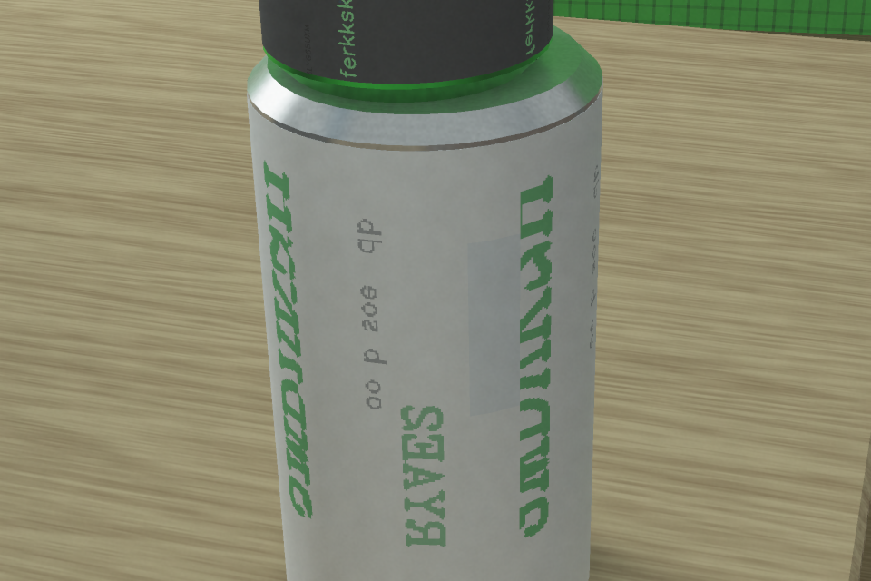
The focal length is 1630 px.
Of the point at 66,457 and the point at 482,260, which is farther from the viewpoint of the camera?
the point at 66,457

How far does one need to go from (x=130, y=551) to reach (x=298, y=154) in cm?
12.9

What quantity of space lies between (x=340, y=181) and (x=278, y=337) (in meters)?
0.044

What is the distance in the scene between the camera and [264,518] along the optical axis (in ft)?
1.248

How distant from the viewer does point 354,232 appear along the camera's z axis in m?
0.284

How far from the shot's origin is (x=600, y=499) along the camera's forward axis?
384mm

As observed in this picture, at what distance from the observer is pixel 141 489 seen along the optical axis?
39.2 centimetres

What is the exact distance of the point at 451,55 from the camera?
0.273 m

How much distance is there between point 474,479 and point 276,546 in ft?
0.264

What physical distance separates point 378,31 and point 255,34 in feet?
1.372

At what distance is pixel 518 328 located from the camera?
0.295 meters

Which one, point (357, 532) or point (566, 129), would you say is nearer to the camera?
point (566, 129)

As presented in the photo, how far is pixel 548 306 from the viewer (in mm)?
298

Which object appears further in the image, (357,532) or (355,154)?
(357,532)

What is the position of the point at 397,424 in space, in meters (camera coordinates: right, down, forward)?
(-0.007, 0.025, 0.301)

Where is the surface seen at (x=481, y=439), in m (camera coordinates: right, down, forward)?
(0.009, 0.028, 0.303)

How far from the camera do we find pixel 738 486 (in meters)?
0.388

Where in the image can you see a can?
[433, 323]
